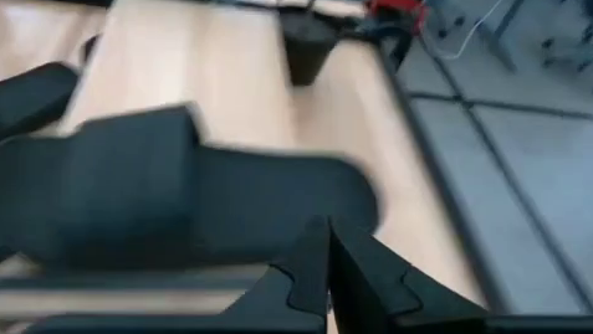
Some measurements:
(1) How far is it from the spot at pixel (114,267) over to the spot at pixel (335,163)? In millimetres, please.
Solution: 170
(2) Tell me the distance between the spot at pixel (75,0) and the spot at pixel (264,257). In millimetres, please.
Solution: 672
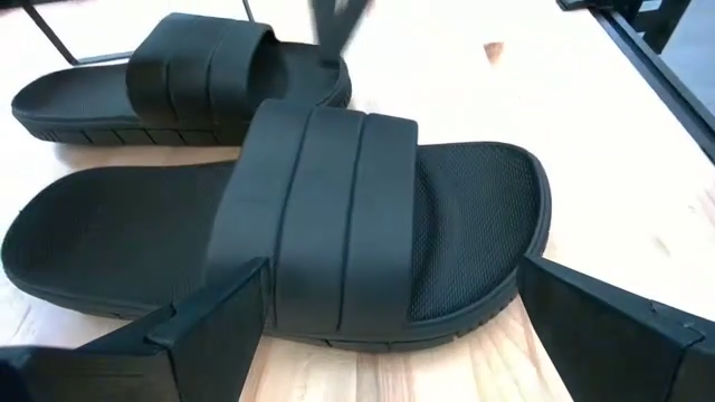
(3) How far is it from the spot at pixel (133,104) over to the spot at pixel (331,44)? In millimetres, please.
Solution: 146
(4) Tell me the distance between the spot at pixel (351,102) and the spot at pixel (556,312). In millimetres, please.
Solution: 214
